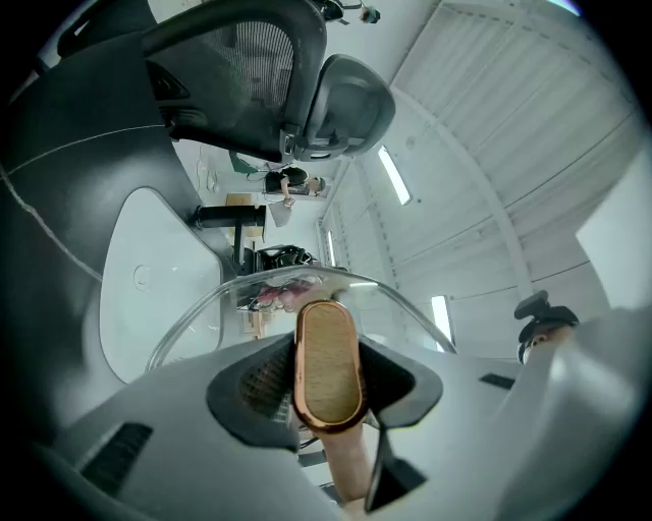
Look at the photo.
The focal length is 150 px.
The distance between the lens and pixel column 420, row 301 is 2.06 metres.
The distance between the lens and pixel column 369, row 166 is 3.15 metres.
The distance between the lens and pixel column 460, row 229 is 1.45 metres.
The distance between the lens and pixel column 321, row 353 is 0.09 metres.
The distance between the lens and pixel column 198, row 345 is 0.28 metres.
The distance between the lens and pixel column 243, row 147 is 0.42 metres.
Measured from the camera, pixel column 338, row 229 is 4.53 metres away.
